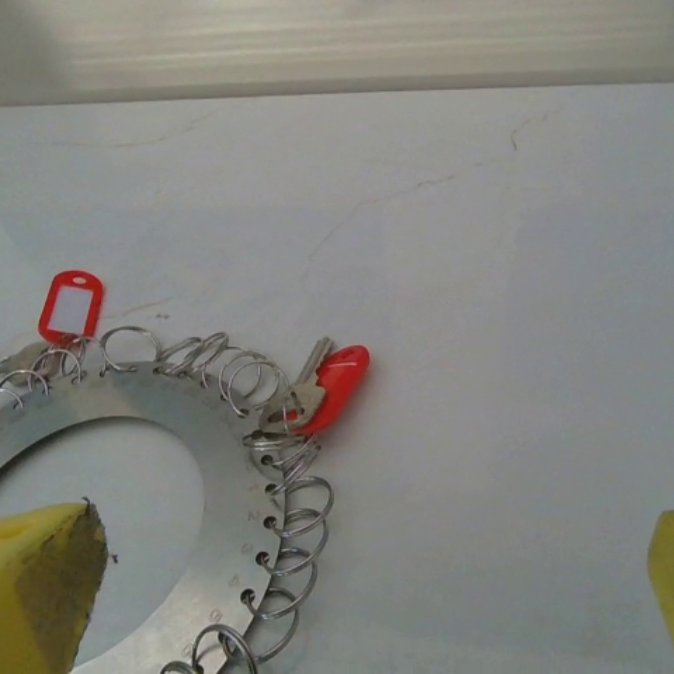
Is the silver key @ <20, 361> left or right of the gripper, and by how much?
left 15.6 cm
What is the depth gap between the gripper fingertips and the silver key @ <20, 361>, along the approach direction only?
14.0 cm
Would you say the red key @ <340, 372> is left or right of the gripper?
left
If the gripper moves 20 cm in the direction it points, is it still short of the red key @ <340, 372>, or not? Answer yes or no.
no
